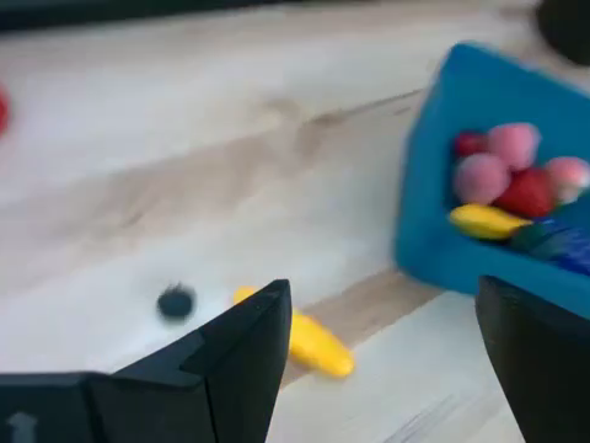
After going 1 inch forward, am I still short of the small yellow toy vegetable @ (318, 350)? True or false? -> True.
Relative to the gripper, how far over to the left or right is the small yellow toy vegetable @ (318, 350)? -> About 0.9 inches to the left.
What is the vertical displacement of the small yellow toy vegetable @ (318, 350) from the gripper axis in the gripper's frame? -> Just 2.2 inches down.
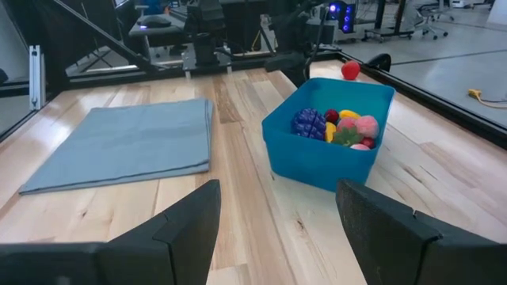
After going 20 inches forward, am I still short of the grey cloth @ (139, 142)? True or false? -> False.
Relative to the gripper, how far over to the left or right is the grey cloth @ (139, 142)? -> About 7.3 inches to the left.
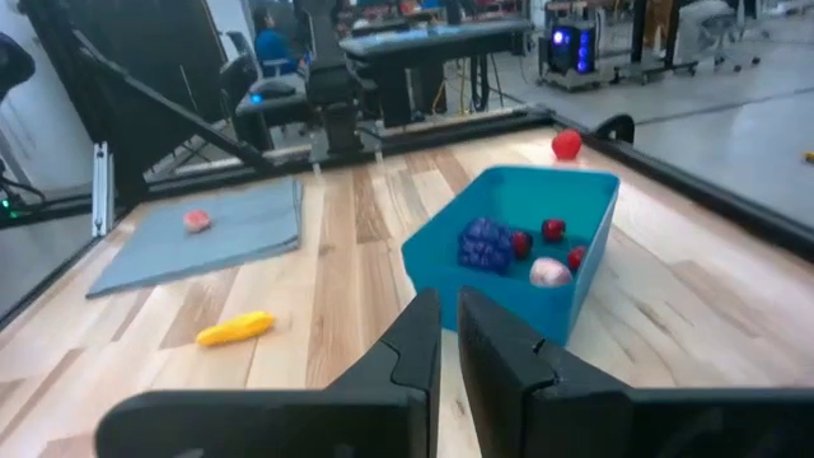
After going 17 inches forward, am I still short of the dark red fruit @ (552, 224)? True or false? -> False.
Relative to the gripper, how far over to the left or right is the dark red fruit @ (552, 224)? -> About 5.0 inches to the right.
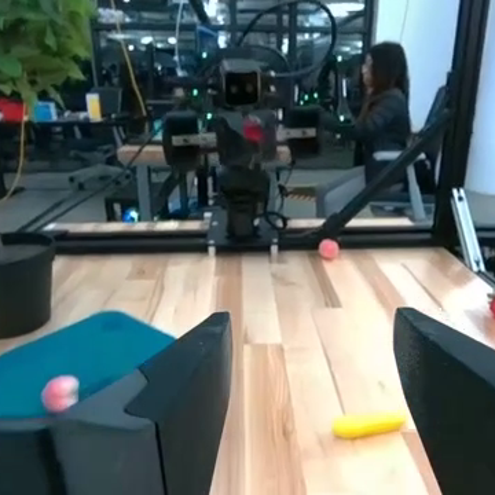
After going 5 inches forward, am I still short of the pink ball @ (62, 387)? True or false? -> True.
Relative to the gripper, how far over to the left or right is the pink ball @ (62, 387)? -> About 7.6 inches to the left.
